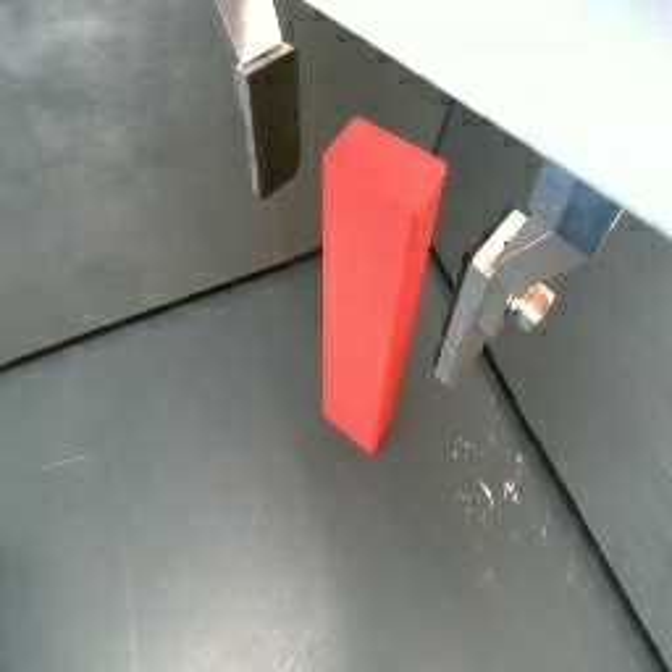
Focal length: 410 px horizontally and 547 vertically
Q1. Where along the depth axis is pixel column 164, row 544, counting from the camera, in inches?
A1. 9.3in from the camera.

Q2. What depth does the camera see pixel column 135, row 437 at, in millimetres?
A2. I'd say 265mm.

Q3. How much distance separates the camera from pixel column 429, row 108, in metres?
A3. Its depth is about 0.330m.

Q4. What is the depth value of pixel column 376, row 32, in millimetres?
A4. Around 83mm.

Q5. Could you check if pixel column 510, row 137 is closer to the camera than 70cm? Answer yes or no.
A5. Yes.

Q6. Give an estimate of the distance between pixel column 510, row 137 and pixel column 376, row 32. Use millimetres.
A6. roughly 257mm

